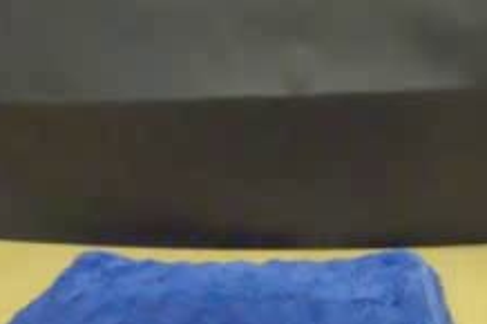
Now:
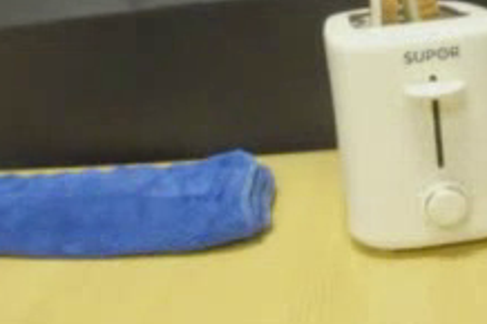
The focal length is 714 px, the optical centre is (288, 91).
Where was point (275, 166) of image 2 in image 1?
[439, 263]
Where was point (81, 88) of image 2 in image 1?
[226, 168]
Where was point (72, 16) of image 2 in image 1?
[222, 92]
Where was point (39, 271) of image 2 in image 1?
out of view
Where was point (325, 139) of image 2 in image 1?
out of view
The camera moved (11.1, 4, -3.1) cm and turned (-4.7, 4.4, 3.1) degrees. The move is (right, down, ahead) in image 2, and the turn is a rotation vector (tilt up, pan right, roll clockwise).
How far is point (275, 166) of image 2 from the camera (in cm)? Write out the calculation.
Same point in image 1: (439, 263)
Lens distortion: too large to triangulate
Depth by eye: about 71.5 cm
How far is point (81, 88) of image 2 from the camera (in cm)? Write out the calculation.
Same point in image 1: (226, 168)
Lens distortion: too large to triangulate
Depth by eye: about 76.6 cm
